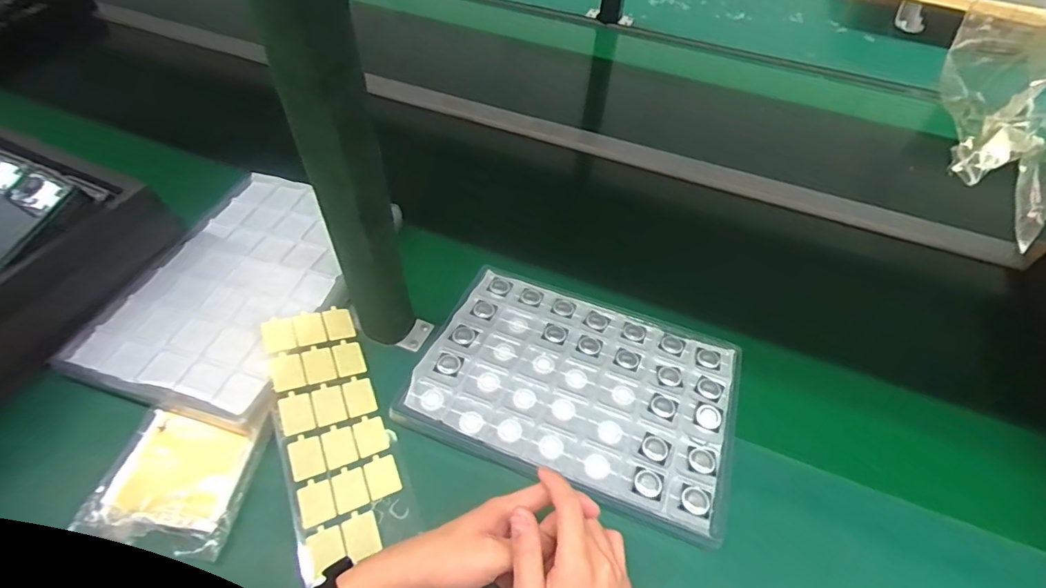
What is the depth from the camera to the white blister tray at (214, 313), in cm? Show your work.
Edge pixels: (98, 387), (312, 189)
Physical span across the line of sight ≈ 33.5 cm
Apparent span = sqrt((312 - 98)^2 + (387 - 189)^2) = 292 px
Focal length ≈ 500 px
Distance = focal length * physical span / apparent span = 500 * 33.5 / 292 = 57.4 cm
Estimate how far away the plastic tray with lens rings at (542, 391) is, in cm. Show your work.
Edge pixels: (390, 406), (722, 539)
Physical span across the line of sight ≈ 37.1 cm
Apparent span = sqrt((722 - 390)^2 + (539 - 406)^2) = 358 px
Distance = focal length * physical span / apparent span = 500 * 37.1 / 358 = 51.8 cm
